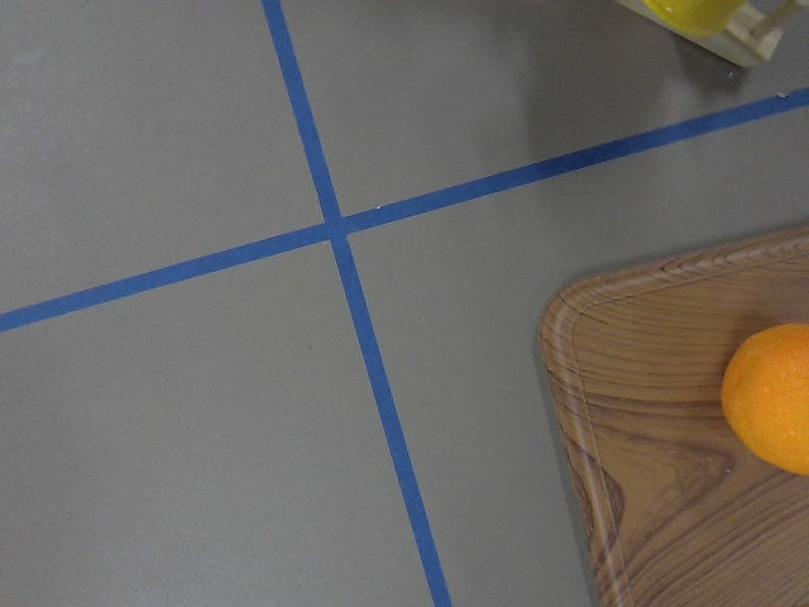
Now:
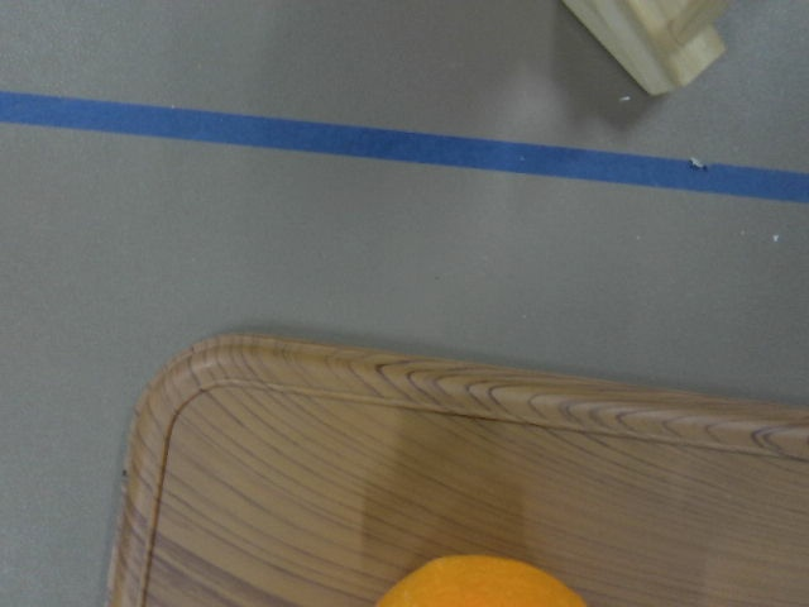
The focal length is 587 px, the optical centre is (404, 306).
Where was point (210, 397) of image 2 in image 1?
[585, 315]
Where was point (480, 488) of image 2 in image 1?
[739, 309]
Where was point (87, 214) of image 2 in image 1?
[469, 249]
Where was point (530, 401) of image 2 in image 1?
[747, 256]
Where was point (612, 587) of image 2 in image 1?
out of view
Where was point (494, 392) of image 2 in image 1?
[727, 258]
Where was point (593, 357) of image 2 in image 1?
[764, 221]
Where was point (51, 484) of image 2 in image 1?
[508, 396]
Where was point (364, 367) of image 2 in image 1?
[654, 271]
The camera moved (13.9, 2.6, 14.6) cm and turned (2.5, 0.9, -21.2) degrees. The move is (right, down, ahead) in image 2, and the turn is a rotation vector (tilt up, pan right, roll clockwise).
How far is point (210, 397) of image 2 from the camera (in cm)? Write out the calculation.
Same point in image 1: (585, 315)
Lens distortion: small
With the camera's turn undone = (585, 315) rotated by (-2.5, -0.9, 21.2) degrees = (556, 403)
Parallax in x = 556 − 210 = 346 px
Pixels from centre = 556 − 404 = 152 px
Depth = (focal length × move right − pixels from centre × move ahead) ÷ parallax = (587 × 13.9 − 152 × 14.6) ÷ 346 = (8159.3 − 2219.2) ÷ 346 = 5940.1 ÷ 346 = 17.2 cm
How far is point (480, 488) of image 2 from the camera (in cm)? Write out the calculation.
Same point in image 1: (739, 309)
Lens distortion: small
With the camera's turn undone = (739, 309) rotated by (-2.5, -0.9, 21.2) degrees = (701, 453)
Parallax in x = 701 − 480 = 221 px
Pixels from centre = 701 − 404 = 297 px
Depth = (focal length × move right − pixels from centre × move ahead) ÷ parallax = (587 × 13.9 − 297 × 14.6) ÷ 221 = (8159.3 − 4336.2) ÷ 221 = 3823.1 ÷ 221 = 17.3 cm
